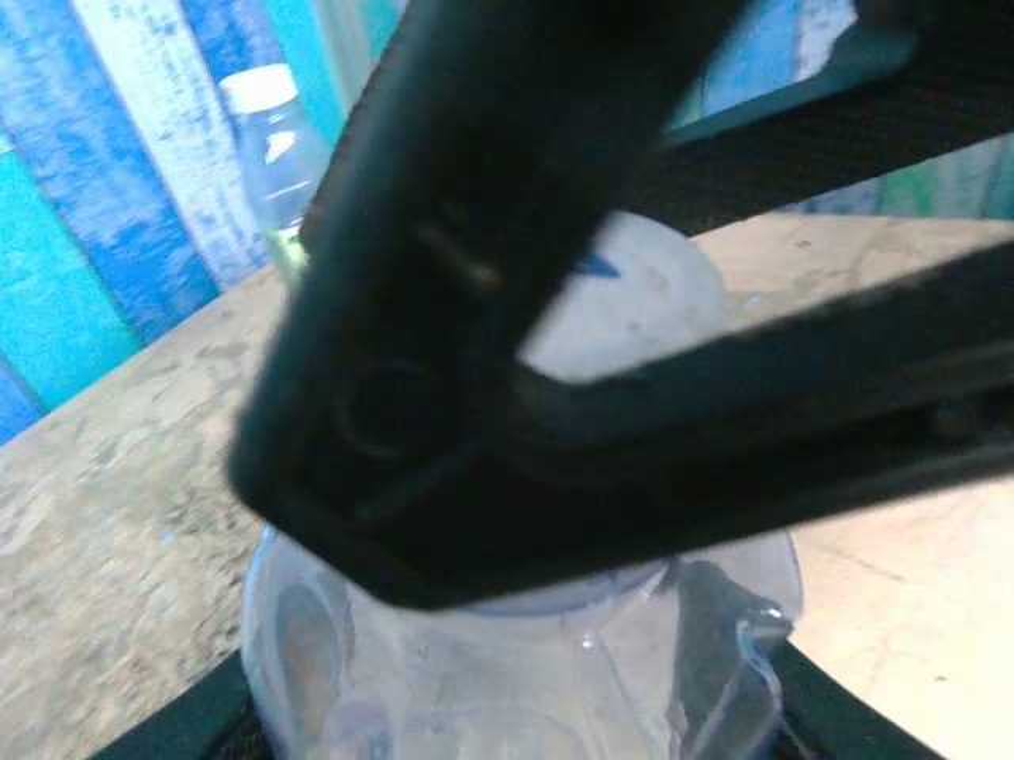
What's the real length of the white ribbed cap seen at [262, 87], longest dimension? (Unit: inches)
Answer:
Roughly 1.6 inches
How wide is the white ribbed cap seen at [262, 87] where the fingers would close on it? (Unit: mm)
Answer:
Roughly 25 millimeters
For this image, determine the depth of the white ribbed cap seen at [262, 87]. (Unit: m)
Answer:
Roughly 0.354 meters
